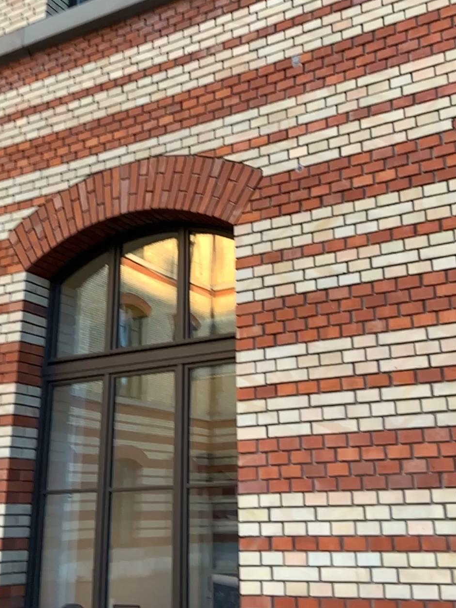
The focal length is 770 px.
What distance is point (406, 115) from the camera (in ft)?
14.0

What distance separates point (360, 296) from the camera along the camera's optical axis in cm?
415

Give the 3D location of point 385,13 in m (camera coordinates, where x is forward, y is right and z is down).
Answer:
(4.52, 0.95, -1.74)

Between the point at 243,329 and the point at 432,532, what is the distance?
148 cm

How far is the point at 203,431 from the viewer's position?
480 centimetres

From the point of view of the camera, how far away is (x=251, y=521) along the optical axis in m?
4.15

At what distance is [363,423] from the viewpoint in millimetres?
3995

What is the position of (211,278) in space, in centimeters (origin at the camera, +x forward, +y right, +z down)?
(493, -11, -16)

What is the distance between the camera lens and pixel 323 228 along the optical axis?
4.36 meters

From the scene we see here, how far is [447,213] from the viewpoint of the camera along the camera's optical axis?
4042 millimetres

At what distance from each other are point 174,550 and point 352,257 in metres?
2.05

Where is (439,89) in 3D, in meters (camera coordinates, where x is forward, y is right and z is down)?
(4.21, 1.18, -1.19)

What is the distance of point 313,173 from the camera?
4.48 metres

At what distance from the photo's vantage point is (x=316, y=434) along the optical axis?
4.10 meters
